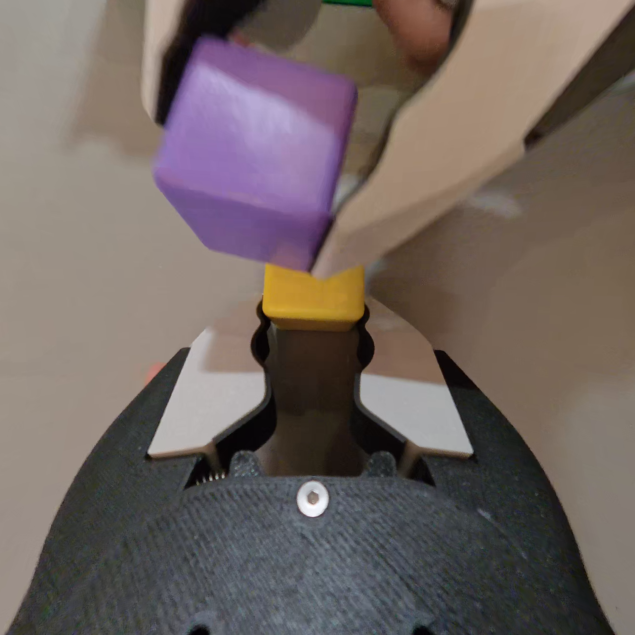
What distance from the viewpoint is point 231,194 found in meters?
0.061

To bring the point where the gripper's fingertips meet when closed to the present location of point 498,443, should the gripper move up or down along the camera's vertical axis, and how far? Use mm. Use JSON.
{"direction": "down", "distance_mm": 40}

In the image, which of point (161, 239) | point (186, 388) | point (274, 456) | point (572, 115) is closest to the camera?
point (572, 115)

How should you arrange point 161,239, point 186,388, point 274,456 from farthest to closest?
1. point 161,239
2. point 274,456
3. point 186,388

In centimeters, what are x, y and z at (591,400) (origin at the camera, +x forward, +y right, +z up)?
(14.1, 14.4, -4.4)

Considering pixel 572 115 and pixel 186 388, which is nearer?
pixel 572 115

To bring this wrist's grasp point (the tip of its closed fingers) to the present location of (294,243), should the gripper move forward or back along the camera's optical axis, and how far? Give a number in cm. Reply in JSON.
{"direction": "back", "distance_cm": 7.2}

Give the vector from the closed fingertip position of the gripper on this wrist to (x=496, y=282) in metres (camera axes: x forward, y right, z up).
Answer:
(0.009, 0.104, 0.011)

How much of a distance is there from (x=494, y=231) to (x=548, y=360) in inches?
3.12

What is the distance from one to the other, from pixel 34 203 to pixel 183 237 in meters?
0.094

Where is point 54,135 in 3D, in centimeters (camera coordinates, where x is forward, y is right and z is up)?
(17.0, -16.8, 11.6)

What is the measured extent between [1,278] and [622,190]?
1.223 feet

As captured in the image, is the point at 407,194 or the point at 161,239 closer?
the point at 407,194

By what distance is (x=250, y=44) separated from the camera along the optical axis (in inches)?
6.50

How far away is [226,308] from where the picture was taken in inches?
5.89

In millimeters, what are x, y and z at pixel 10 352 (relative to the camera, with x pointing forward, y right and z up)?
(144, -166, -19)

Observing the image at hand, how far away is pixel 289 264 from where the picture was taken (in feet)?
0.280

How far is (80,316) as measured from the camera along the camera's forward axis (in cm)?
14.8

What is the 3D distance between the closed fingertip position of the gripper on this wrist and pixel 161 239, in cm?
9.9

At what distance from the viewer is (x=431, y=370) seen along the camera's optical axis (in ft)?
0.272

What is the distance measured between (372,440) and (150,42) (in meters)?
0.115

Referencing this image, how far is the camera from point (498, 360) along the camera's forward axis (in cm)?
14.5

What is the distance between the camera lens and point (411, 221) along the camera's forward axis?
6.5cm

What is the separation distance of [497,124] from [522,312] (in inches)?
5.14

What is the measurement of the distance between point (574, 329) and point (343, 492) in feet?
0.562

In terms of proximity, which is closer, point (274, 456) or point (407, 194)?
point (407, 194)

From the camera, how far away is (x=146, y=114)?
0.570 feet
